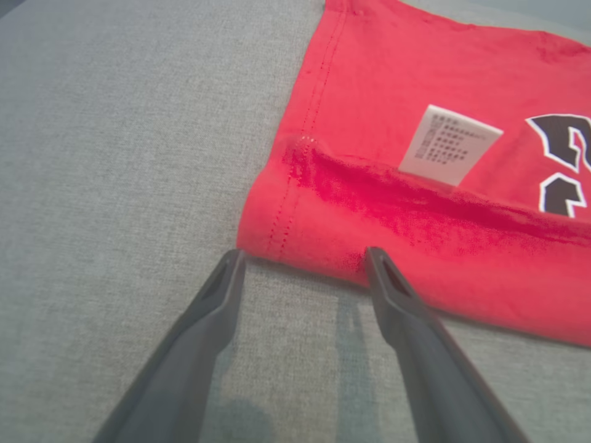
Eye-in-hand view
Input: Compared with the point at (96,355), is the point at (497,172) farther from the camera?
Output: yes
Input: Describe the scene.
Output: A piece of bright red fabric with a black-and-white print lies on a plain grey surface, with its near edge folded over. A white label with printed text shows on the fabric. Two dark gripper fingers reach in from the bottom of the view.
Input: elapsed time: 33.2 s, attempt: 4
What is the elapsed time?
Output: The elapsed time is 33.2 s.
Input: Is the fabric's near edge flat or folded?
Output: folded over
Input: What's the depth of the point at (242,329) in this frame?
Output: 12.2 cm
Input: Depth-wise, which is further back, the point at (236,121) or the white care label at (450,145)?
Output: the point at (236,121)
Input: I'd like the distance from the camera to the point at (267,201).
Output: 12.0 cm
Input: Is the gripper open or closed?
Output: The gripper is open.
